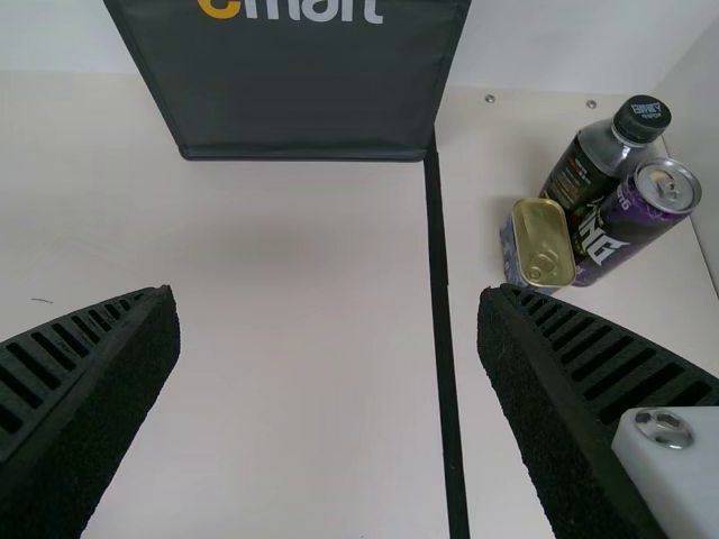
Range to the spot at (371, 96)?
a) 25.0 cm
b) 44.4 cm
b
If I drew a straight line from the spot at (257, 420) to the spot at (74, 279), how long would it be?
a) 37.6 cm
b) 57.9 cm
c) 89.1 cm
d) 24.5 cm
d
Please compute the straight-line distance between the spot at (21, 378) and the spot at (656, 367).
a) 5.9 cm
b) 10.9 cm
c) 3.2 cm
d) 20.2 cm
b
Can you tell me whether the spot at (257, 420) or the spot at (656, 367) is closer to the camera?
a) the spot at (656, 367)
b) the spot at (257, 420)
a
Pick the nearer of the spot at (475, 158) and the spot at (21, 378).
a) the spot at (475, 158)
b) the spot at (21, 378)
b
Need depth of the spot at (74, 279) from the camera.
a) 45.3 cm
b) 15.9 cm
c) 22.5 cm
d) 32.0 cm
a
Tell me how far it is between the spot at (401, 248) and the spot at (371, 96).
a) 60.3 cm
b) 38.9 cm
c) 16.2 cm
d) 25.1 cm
c
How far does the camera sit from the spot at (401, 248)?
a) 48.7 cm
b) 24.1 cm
a
